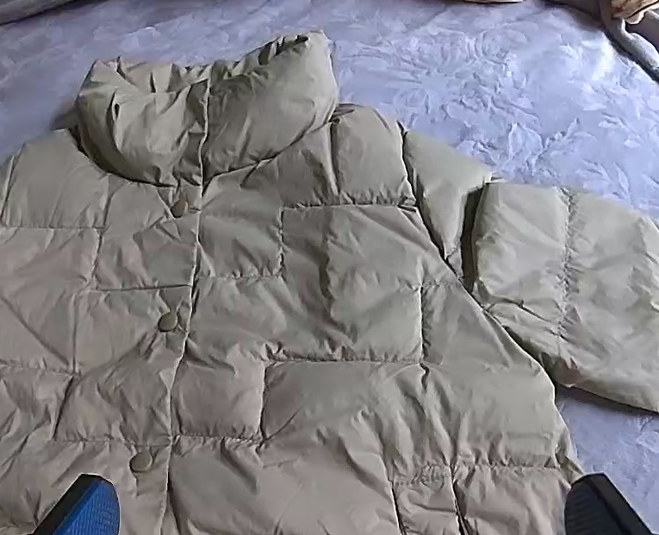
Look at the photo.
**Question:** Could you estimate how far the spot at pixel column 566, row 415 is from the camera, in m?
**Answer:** 0.328 m

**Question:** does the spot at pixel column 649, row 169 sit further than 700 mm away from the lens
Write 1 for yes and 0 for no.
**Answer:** 0

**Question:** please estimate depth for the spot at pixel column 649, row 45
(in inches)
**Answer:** 19.8 in

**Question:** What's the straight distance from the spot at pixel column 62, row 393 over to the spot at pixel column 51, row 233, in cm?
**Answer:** 15.7 cm

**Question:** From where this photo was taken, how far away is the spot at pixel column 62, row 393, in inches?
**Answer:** 14.3 in

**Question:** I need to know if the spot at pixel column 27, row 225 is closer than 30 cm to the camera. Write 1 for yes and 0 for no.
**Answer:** 0

